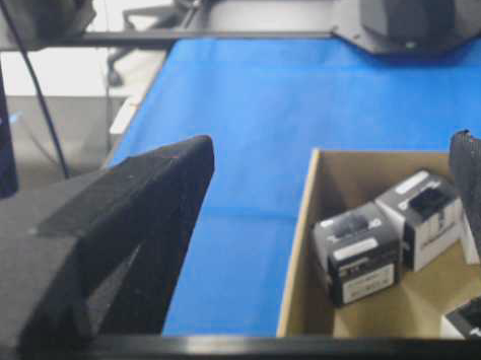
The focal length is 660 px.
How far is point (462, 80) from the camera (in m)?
0.77
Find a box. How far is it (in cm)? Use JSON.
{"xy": [357, 242], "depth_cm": 50.2}
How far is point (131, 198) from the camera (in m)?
0.11
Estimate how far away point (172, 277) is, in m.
0.13
